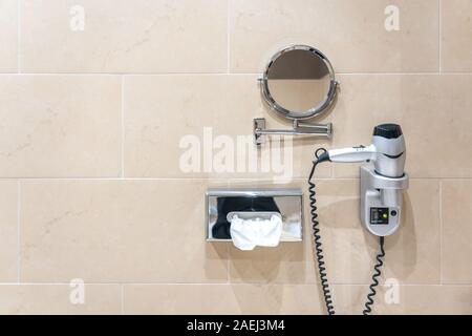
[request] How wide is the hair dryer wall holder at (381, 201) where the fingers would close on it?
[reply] 11 cm.
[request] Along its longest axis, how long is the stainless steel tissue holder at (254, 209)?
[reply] 26 cm.
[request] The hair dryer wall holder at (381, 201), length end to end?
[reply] 19 cm.
